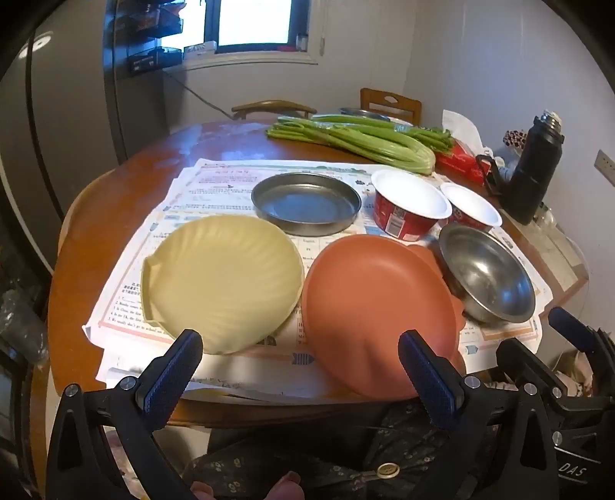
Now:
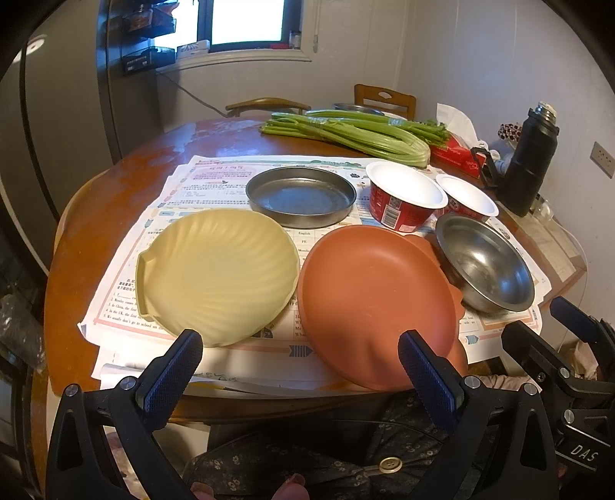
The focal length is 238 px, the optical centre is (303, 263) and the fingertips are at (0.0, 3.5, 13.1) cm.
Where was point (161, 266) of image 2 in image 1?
[166, 271]
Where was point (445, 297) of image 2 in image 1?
[446, 308]
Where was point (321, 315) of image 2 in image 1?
[324, 323]
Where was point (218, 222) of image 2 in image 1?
[224, 228]
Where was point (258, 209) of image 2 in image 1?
[263, 215]
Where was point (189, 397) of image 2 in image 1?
[192, 402]
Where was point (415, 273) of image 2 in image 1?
[417, 283]
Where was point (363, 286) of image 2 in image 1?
[365, 295]
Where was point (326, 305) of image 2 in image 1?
[329, 314]
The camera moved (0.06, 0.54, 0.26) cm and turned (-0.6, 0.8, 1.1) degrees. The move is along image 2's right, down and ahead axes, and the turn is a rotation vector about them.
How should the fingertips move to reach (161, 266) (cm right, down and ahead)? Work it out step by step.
Same point in image 1: (166, 271)
Lens distortion: too large to triangulate
Depth by eye ~ 19.5 cm
Right of the camera ~ -13.4 cm
Down from the camera ~ 0.3 cm
Offset = (right, down, depth) - fingertips = (-13.4, 0.3, 19.5) - (0.0, 3.5, 13.1) = (-13.4, -3.2, 6.4) cm
Would closing now pinch that exact spot? no
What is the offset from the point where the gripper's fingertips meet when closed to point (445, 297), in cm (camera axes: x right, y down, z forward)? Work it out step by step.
Same point in image 1: (446, 308)
Lens distortion: too large to triangulate
Depth by eye ~ 18.1 cm
Right of the camera ~ 12.5 cm
Down from the camera ~ 3.0 cm
Offset = (right, down, depth) - fingertips = (12.5, 3.0, 18.1) - (0.0, 3.5, 13.1) = (12.5, -0.5, 5.0) cm
Would closing now pinch that exact spot? no
